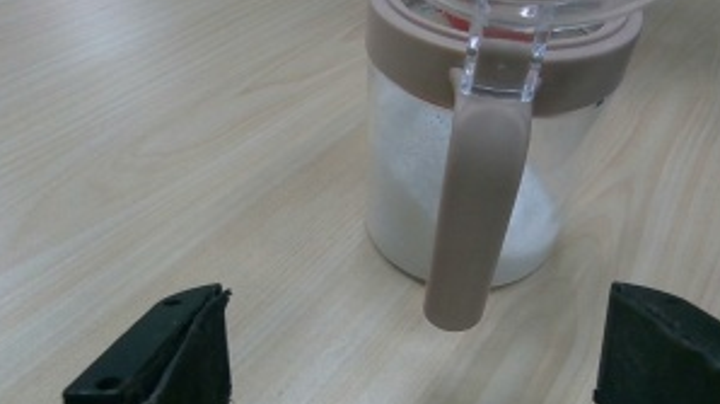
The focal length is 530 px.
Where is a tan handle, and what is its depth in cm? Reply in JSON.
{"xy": [489, 136], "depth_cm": 12.0}
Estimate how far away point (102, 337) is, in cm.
18.1
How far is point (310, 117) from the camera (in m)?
0.274
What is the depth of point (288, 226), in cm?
22.0
